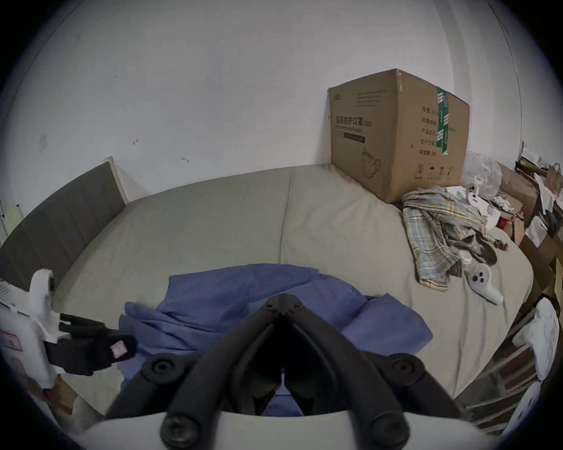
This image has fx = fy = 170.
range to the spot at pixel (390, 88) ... 15.1 inches
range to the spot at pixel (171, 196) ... 34.0 inches
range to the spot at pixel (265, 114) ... 34.2 inches
